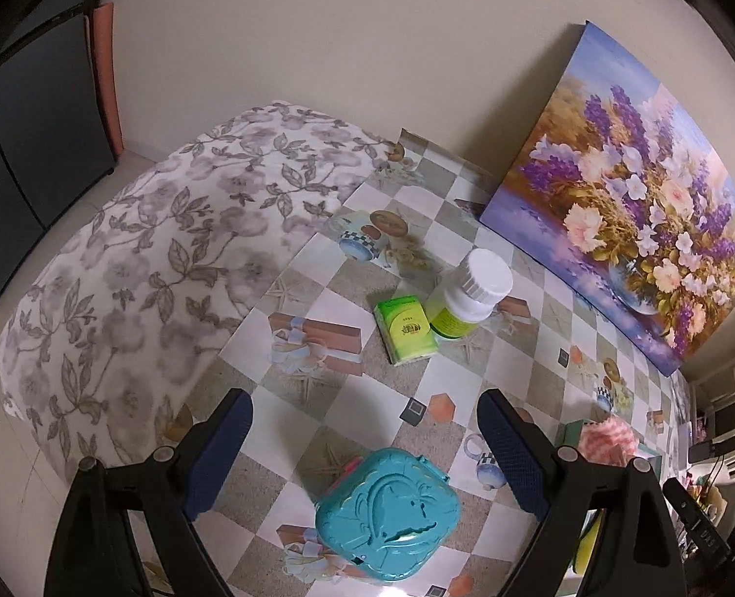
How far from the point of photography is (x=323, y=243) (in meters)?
0.346

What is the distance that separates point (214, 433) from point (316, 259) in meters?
0.267

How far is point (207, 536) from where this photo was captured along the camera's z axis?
0.167m

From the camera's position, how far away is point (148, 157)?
0.889m

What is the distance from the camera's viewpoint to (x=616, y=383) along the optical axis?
0.350 metres

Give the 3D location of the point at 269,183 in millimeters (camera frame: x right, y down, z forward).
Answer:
(-135, -160, 378)

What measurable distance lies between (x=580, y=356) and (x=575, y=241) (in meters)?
0.176

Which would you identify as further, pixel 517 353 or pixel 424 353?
pixel 517 353

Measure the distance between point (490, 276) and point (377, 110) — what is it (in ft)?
1.375

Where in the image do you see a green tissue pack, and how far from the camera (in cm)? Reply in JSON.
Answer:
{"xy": [406, 328], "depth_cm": 28.7}

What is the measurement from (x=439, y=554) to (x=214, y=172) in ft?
1.789

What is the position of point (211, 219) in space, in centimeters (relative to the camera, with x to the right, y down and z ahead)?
(-19.3, -10.0, 32.8)

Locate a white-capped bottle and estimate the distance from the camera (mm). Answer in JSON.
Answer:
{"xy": [467, 302], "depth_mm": 253}

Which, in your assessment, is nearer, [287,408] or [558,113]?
[287,408]

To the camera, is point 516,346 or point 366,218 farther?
point 366,218

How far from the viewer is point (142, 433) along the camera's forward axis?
19.6 cm

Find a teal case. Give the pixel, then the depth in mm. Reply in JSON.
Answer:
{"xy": [389, 514], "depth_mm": 146}

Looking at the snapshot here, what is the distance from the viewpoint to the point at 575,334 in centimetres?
37.3

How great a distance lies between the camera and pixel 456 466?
251 millimetres

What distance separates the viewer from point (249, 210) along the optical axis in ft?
1.140
